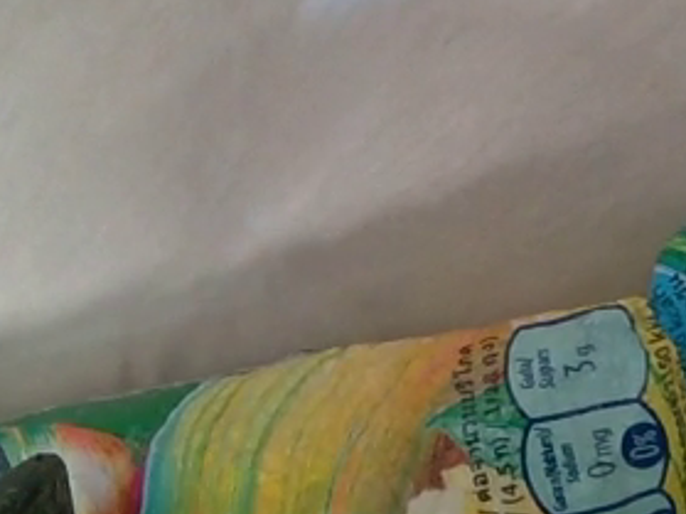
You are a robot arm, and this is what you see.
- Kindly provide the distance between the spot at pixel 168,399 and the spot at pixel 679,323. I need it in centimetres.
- 5.5 centimetres.
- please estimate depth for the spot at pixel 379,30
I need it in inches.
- 3.6 inches.
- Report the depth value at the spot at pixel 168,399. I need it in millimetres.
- 108 millimetres.
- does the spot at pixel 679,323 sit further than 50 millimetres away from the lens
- Yep.
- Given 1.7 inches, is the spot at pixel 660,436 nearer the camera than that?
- Nope.
